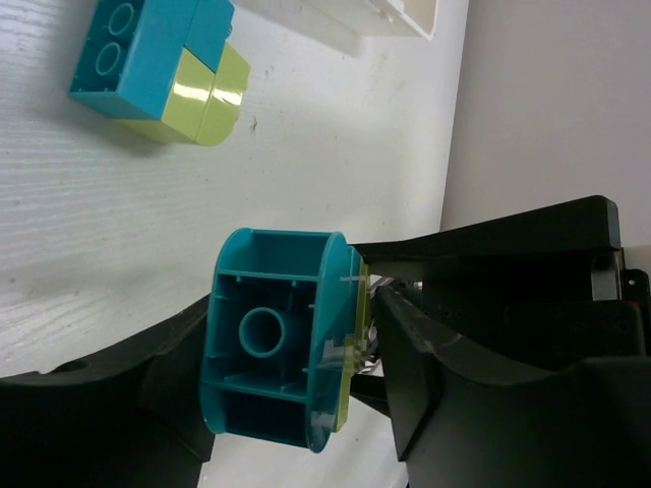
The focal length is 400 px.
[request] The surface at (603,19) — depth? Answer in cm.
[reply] 60.4
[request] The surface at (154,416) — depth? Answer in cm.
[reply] 7.5
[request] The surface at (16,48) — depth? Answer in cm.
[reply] 13.4
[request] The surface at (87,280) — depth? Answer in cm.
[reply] 17.0
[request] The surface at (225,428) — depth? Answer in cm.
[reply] 10.8
